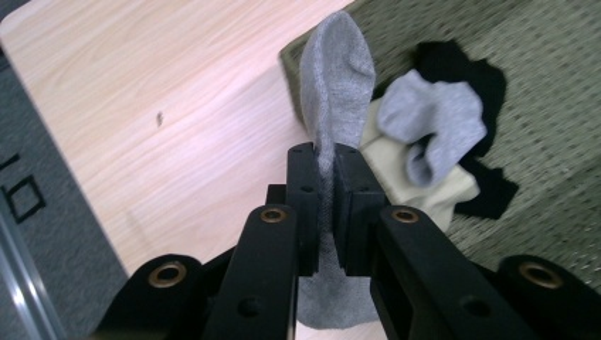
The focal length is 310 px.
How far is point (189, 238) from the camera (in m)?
0.317
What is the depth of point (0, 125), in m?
1.062
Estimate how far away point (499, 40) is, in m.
0.324
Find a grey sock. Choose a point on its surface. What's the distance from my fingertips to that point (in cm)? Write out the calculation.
Where the fingertips would meet: pixel (328, 175), depth ≈ 11.2 cm
Grey sock: pixel (431, 112), depth ≈ 26.1 cm
Forward = object depth - fingertip depth = 26.1 - 11.2 = 14.9 cm
Right of the fingertips ≈ 10.1 cm
Down from the fingertips ≈ -5.1 cm
Distance = √(forward² + right² + down²) = √(14.9² + 10.1² + (-5.1)²) = 18.7 cm
